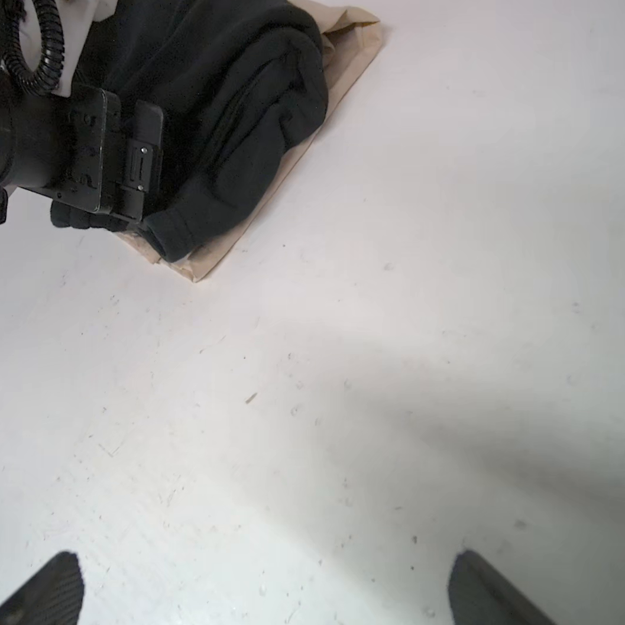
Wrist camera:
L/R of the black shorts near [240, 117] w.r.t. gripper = left
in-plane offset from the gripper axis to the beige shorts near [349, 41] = right: 68 mm, then up: 145 mm
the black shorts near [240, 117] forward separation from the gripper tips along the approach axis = 253 mm
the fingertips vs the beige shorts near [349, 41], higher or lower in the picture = lower
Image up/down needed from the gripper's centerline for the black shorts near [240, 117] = up
